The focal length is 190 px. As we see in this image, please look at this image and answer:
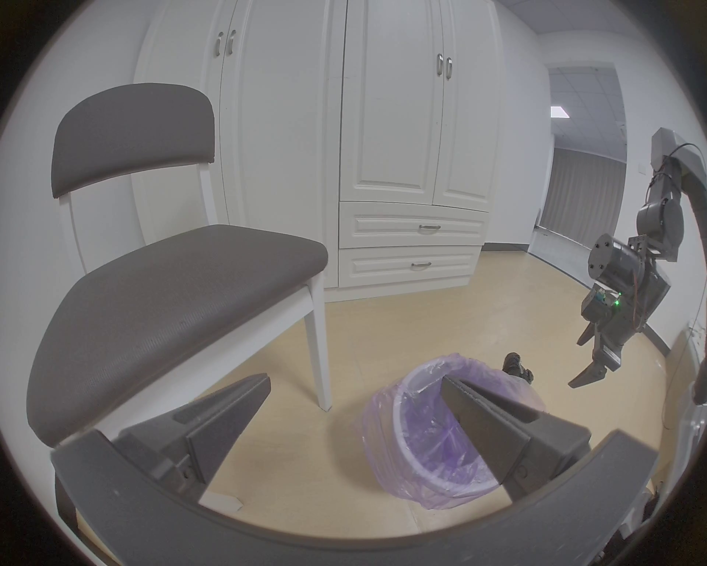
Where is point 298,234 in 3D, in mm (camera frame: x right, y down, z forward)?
(-201, -184, 681)

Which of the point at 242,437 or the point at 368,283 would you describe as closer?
the point at 242,437

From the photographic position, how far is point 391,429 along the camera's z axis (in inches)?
8.79

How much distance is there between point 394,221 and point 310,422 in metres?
0.740

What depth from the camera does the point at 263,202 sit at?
59.0cm

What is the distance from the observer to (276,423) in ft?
1.321

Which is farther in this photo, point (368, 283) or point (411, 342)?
point (368, 283)

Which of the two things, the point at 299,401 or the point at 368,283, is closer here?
the point at 299,401

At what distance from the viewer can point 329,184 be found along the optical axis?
0.616 meters

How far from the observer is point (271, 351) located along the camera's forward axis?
61.4 centimetres

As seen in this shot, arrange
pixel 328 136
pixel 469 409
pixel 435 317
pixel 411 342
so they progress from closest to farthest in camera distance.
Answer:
pixel 469 409 → pixel 328 136 → pixel 411 342 → pixel 435 317

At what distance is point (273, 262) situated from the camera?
0.197 metres

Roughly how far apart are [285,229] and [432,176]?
24.41 inches

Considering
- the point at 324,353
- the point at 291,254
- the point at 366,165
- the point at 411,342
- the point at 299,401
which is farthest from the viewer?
the point at 411,342

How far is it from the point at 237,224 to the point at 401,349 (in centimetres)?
73.8

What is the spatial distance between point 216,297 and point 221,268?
5.7 cm

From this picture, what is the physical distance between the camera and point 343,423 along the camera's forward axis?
42.1 centimetres

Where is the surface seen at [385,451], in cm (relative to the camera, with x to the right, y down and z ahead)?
(4.8, 24.3, 21.9)

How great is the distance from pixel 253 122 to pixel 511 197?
211.8 centimetres

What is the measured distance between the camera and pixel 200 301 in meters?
0.129

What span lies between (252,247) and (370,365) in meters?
0.507

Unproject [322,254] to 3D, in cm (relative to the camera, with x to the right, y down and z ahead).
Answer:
(-3.8, -3.8, 23.4)

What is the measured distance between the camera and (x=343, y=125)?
0.523m
